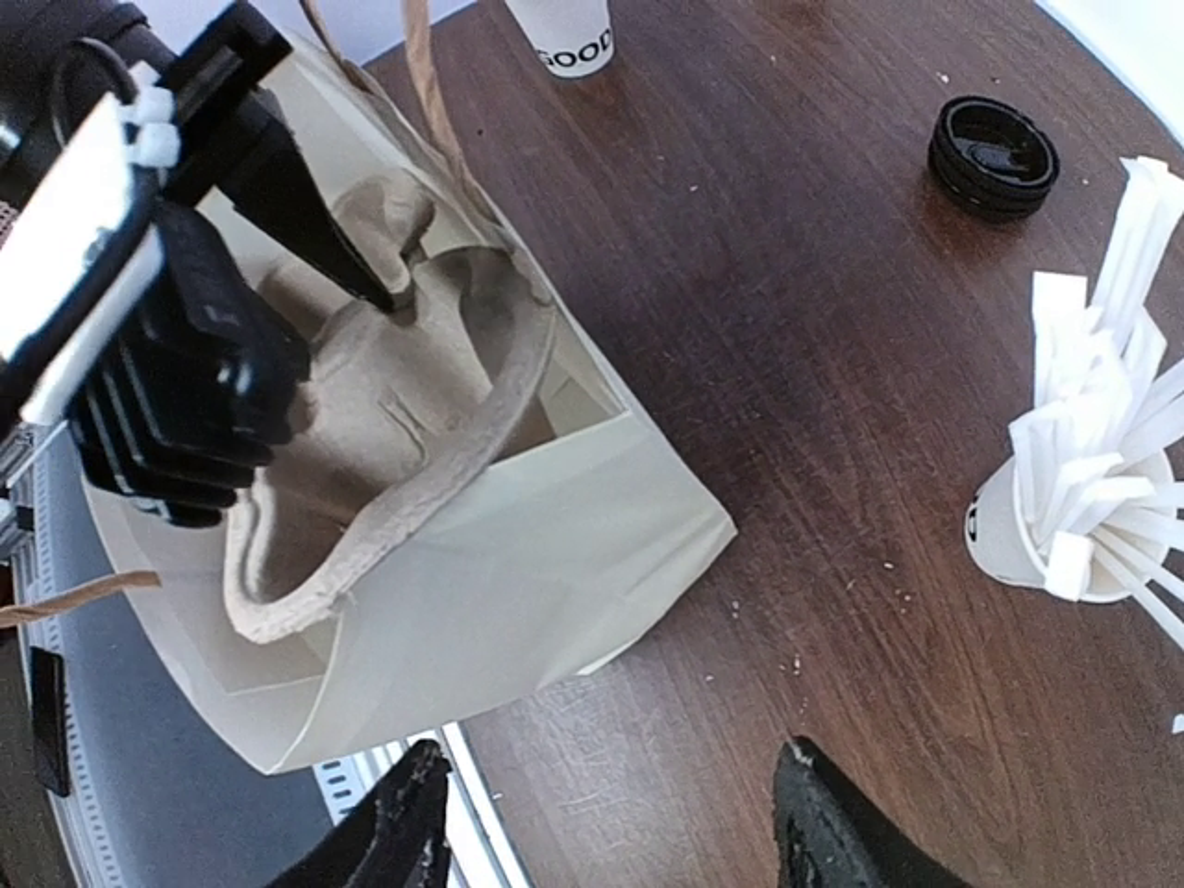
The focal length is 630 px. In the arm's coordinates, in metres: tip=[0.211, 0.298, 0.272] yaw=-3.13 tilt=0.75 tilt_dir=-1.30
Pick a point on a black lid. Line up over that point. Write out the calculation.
Black lid: pixel (992, 161)
Spot straight below the gripper: (718, 670)
Offset right in the picture ≈ 0.217 m
Offset up in the picture ≈ 0.298 m
Picture right, in the arm's axes = (cos(yaw), sin(yaw)) = (cos(-3.13), sin(-3.13)) = (-1.000, -0.012)
Picture up, in the arm's axes = (-sin(yaw), cos(yaw)) = (0.012, -1.000)
Move = offset right × picture right + offset up × picture up = 0.217 × (-1.000, -0.012) + 0.298 × (0.012, -1.000) = (-0.213, -0.301) m
New position = tip + move = (0.211, 0.298) + (-0.213, -0.301) = (-0.002, -0.003) m
Distance to move = √((-0.213)² + (-0.301)²) = 0.369 m
Lined up to begin with (within 0.02 m)? 0.369 ≥ 0.02, so no
